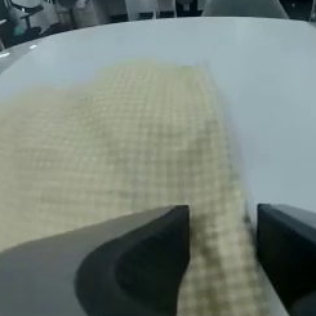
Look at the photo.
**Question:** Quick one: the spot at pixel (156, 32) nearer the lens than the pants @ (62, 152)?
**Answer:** nope

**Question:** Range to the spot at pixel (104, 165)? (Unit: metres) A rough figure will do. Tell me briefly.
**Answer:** The distance between the lens and the spot at pixel (104, 165) is 0.14 m.

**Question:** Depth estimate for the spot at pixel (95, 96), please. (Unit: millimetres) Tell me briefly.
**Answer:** The spot at pixel (95, 96) has a depth from the camera of 213 mm.

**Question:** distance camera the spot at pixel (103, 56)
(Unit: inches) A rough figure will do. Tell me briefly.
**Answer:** Measured from the camera, the spot at pixel (103, 56) is 12 in away.

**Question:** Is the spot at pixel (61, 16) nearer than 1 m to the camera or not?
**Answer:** nope

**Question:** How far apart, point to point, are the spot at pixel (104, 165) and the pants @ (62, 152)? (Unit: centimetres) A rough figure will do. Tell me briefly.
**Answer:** The real-world distance between the spot at pixel (104, 165) and the pants @ (62, 152) is approximately 4 cm.

